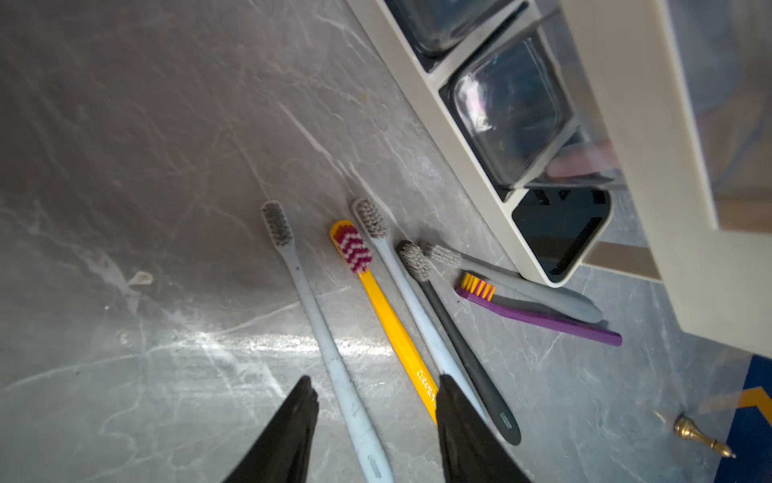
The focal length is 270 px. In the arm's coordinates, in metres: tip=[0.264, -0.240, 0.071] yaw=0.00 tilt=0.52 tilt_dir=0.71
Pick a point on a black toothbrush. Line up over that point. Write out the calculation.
Black toothbrush: pixel (463, 343)
Going straight down, the gripper lands at: (336, 322)
Gap right in the picture: about 0.082 m
Gap up in the picture: about -0.025 m
Picture right, in the arm's axes = (cos(yaw), sin(yaw)) = (cos(0.00), sin(0.00)) = (1.000, 0.000)
Picture up, in the arm's axes = (-sin(yaw), cos(yaw)) = (0.000, 1.000)
Move = gap right * picture right + gap up * picture up = 0.082 * (1.000, 0.000) + (-0.025) * (0.000, 1.000) = (0.082, -0.025) m
Target = tip + move = (0.264, -0.240) + (0.082, -0.025) = (0.346, -0.265) m
Distance to move = sqrt(0.082^2 + (-0.025)^2) = 0.086 m
Already lined up (within 0.02 m)? 0.086 >= 0.02, so no
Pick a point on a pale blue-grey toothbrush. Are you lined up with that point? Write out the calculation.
Pale blue-grey toothbrush: pixel (318, 318)
Going straight down, the gripper lands at: (336, 322)
Gap right in the picture: about -0.009 m
Gap up in the picture: about 0.004 m
Picture right, in the arm's axes = (cos(yaw), sin(yaw)) = (cos(0.00), sin(0.00)) = (1.000, 0.000)
Picture up, in the arm's axes = (-sin(yaw), cos(yaw)) = (0.000, 1.000)
Move = gap right * picture right + gap up * picture up = -0.009 * (1.000, 0.000) + 0.004 * (0.000, 1.000) = (-0.009, 0.004) m
Target = tip + move = (0.264, -0.240) + (-0.009, 0.004) = (0.255, -0.236) m
Distance to move = sqrt((-0.009)^2 + 0.004^2) = 0.010 m
Lined up (within 0.02 m)? 0.010 < 0.02, so yes
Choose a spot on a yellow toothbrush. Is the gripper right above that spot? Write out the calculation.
Yellow toothbrush: pixel (388, 326)
Going straight down, the gripper lands at: (336, 322)
Gap right in the picture: about 0.029 m
Gap up in the picture: about -0.005 m
Picture right, in the arm's axes = (cos(yaw), sin(yaw)) = (cos(0.00), sin(0.00)) = (1.000, 0.000)
Picture up, in the arm's axes = (-sin(yaw), cos(yaw)) = (0.000, 1.000)
Move = gap right * picture right + gap up * picture up = 0.029 * (1.000, 0.000) + (-0.005) * (0.000, 1.000) = (0.029, -0.005) m
Target = tip + move = (0.264, -0.240) + (0.029, -0.005) = (0.293, -0.245) m
Distance to move = sqrt(0.029^2 + (-0.005)^2) = 0.029 m
Lined up (within 0.02 m)? 0.029 >= 0.02, so no
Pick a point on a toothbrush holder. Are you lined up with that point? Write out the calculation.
Toothbrush holder: pixel (451, 138)
Going straight down, the gripper lands at: (336, 322)
Gap right in the picture: about 0.059 m
Gap up in the picture: about 0.091 m
Picture right, in the arm's axes = (cos(yaw), sin(yaw)) = (cos(0.00), sin(0.00)) = (1.000, 0.000)
Picture up, in the arm's axes = (-sin(yaw), cos(yaw)) = (0.000, 1.000)
Move = gap right * picture right + gap up * picture up = 0.059 * (1.000, 0.000) + 0.091 * (0.000, 1.000) = (0.059, 0.091) m
Target = tip + move = (0.264, -0.240) + (0.059, 0.091) = (0.323, -0.149) m
Distance to move = sqrt(0.059^2 + 0.091^2) = 0.108 m
Lined up (within 0.02 m)? 0.108 >= 0.02, so no
